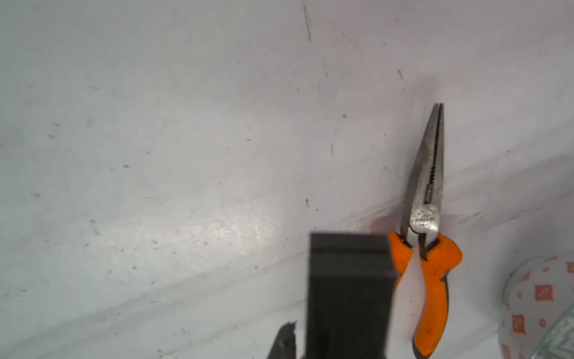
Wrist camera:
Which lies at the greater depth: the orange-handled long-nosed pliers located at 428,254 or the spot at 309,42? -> orange-handled long-nosed pliers located at 428,254
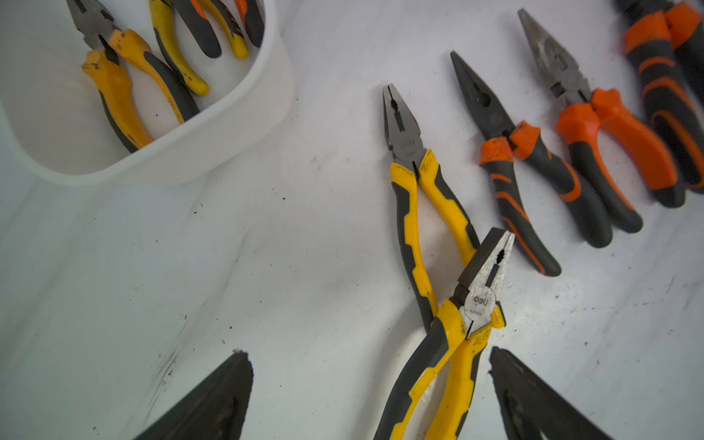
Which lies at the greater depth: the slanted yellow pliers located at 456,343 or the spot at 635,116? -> spot at 635,116
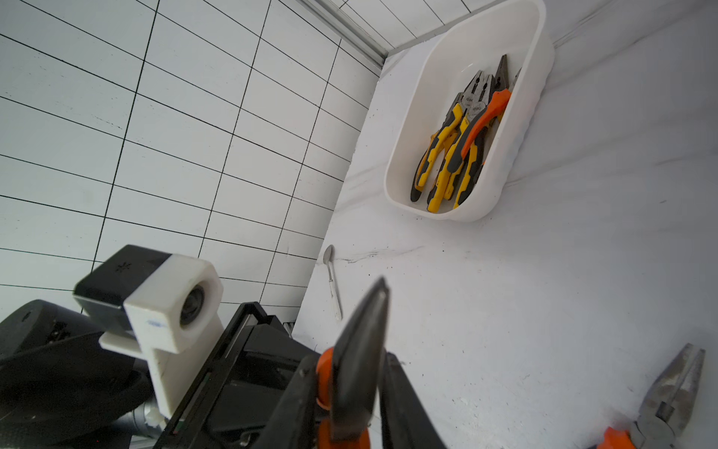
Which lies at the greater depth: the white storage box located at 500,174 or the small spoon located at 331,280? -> small spoon
